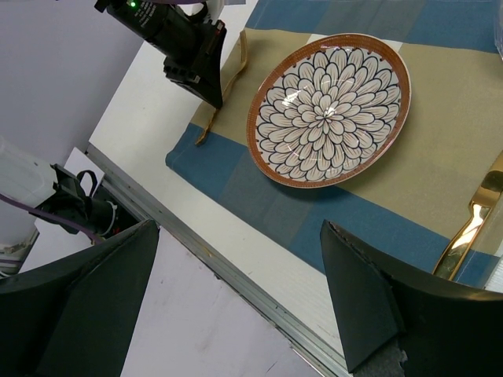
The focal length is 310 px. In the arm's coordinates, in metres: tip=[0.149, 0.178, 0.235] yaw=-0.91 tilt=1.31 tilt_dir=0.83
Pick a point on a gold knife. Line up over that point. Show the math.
Gold knife: pixel (486, 196)
Going straight down, the gripper lands at: (360, 274)
Error right in the picture ≈ 0.122 m
Error up in the picture ≈ 0.064 m
Picture right, in the arm's axes = (cos(yaw), sin(yaw)) = (cos(-0.91), sin(-0.91)) = (0.614, -0.790)
Picture up, in the arm's axes = (-sin(yaw), cos(yaw)) = (0.790, 0.614)
Move = error right * picture right + error up * picture up = 0.122 * (0.614, -0.790) + 0.064 * (0.790, 0.614) = (0.125, -0.057) m
Target = tip + move = (0.149, 0.178) + (0.125, -0.057) = (0.274, 0.121) m
Length of the move = sqrt(0.125^2 + (-0.057)^2) = 0.137 m
Lined up before the move (within 0.02 m)? 0.137 >= 0.02, so no
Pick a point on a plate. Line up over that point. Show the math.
Plate: pixel (328, 110)
Going straight down, the gripper lands at: (360, 274)
Error right in the picture ≈ -0.013 m
Error up in the picture ≈ 0.205 m
Picture right, in the arm's axes = (cos(yaw), sin(yaw)) = (cos(-0.91), sin(-0.91)) = (0.614, -0.790)
Picture up, in the arm's axes = (-sin(yaw), cos(yaw)) = (0.790, 0.614)
Move = error right * picture right + error up * picture up = -0.013 * (0.614, -0.790) + 0.205 * (0.790, 0.614) = (0.154, 0.136) m
Target = tip + move = (0.149, 0.178) + (0.154, 0.136) = (0.303, 0.314) m
Length of the move = sqrt(0.154^2 + 0.136^2) = 0.205 m
Lined up before the move (within 0.02 m)? 0.205 >= 0.02, so no
